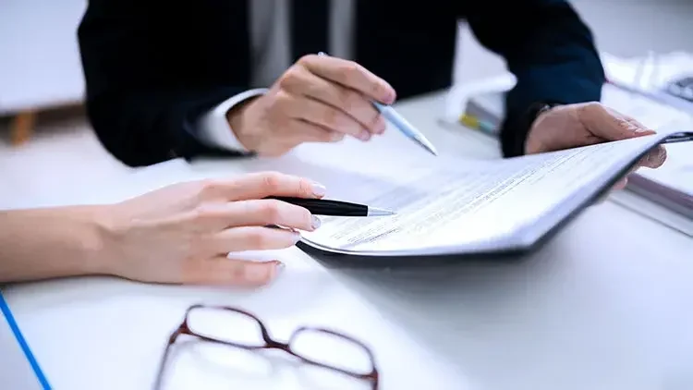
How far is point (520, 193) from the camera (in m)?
0.456
